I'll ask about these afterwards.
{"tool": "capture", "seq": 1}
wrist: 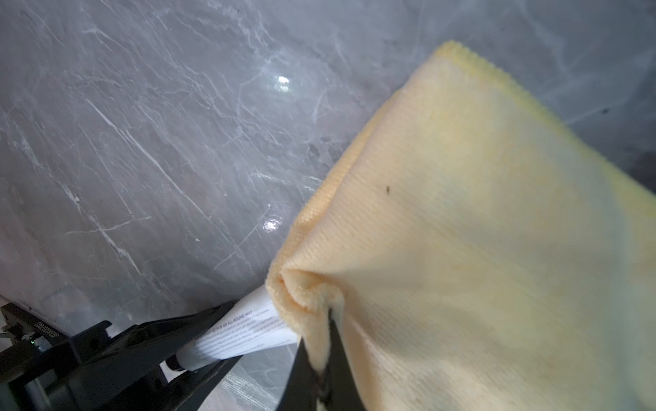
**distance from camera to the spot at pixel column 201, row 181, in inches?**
6.1

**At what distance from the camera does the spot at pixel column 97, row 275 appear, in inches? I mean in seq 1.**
9.2

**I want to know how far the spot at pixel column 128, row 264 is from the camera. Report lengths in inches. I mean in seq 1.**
8.3

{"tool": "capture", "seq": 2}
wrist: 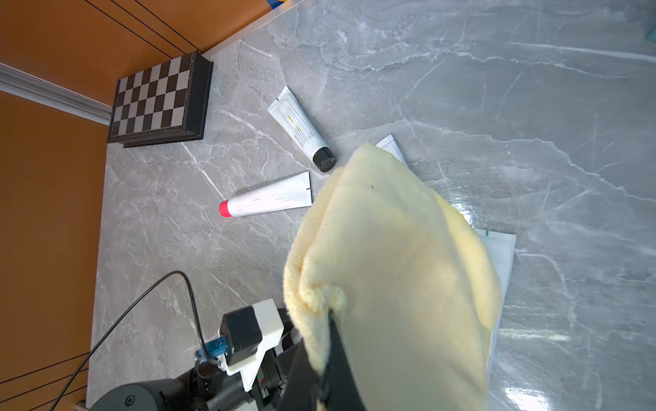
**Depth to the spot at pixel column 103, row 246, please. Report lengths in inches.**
23.9

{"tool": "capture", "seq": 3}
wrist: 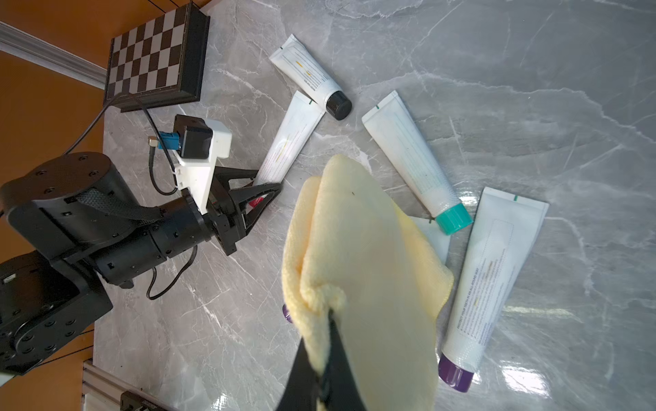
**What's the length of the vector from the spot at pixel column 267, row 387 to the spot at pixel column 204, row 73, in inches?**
20.5

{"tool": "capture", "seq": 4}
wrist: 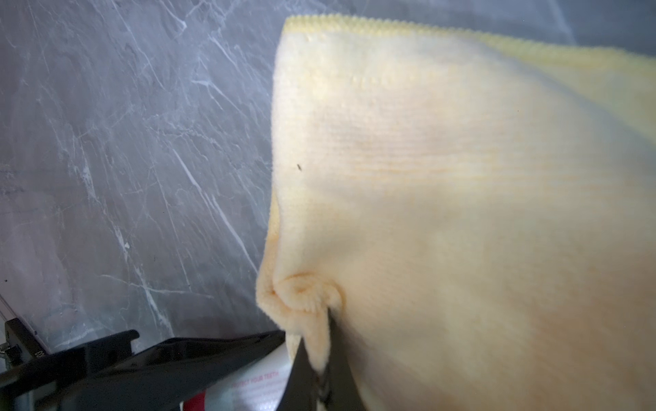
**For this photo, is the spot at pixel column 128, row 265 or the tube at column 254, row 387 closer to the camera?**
tube at column 254, row 387

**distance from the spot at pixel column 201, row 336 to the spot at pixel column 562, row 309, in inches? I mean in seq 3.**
18.9

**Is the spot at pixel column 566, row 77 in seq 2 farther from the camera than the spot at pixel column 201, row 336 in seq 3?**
No.

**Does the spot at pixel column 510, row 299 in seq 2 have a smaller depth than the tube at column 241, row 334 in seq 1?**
No.

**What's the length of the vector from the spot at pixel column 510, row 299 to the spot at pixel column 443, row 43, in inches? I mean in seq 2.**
11.1

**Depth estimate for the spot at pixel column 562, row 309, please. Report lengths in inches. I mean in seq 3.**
7.8

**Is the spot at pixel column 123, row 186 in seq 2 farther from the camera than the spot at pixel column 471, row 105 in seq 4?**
Yes.

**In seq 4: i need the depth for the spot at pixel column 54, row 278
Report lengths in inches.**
9.6

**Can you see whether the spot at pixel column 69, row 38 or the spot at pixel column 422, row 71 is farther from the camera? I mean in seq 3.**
spot at pixel column 69, row 38

